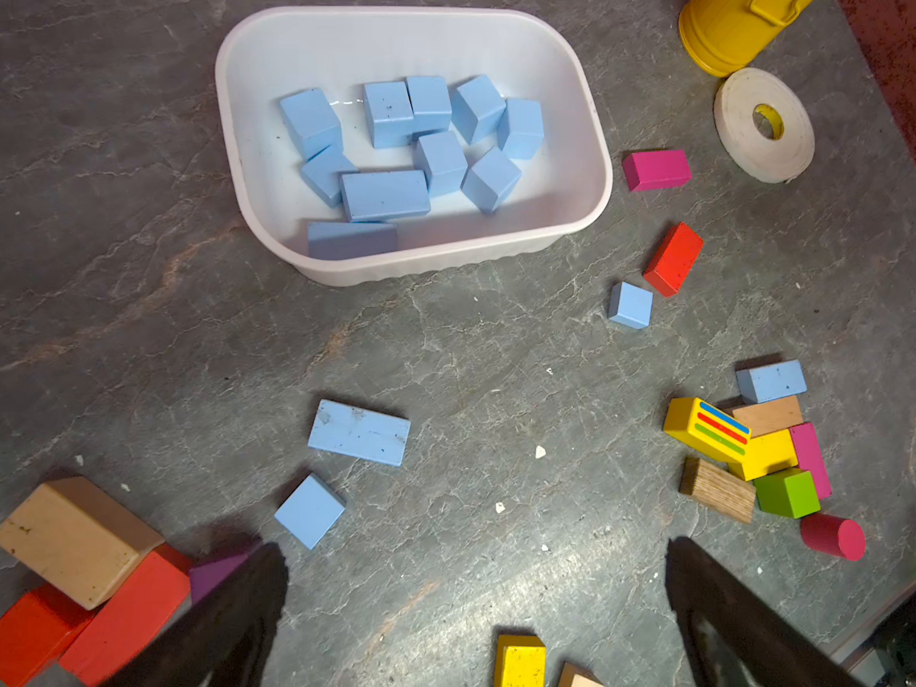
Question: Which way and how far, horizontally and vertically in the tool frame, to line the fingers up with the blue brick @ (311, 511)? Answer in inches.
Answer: You'd move 4.0 in left and 4.2 in down.

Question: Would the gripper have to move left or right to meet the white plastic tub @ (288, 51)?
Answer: Confirmed: left.

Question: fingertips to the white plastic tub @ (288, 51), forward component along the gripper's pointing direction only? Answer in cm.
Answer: Approximately 24.3 cm.

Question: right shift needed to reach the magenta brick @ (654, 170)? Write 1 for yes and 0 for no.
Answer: 1

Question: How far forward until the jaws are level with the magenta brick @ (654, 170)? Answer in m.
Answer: 0.320 m from the fingertips.

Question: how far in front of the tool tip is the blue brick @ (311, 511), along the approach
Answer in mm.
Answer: It's 105 mm.

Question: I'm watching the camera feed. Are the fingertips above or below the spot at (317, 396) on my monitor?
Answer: In the image, the fingertips are below the spot at (317, 396).

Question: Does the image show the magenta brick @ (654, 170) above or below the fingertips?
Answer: In the image, the magenta brick @ (654, 170) is above the fingertips.

